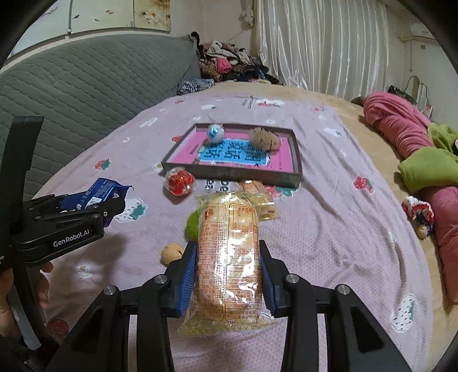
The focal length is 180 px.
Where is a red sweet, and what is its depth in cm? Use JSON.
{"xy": [179, 180], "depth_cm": 30.6}
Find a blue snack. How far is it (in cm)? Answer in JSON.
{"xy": [105, 189], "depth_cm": 17.0}
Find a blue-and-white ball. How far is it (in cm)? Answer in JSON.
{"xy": [215, 132], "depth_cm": 43.6}
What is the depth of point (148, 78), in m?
0.846
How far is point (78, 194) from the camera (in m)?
0.163
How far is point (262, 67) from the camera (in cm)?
173.0
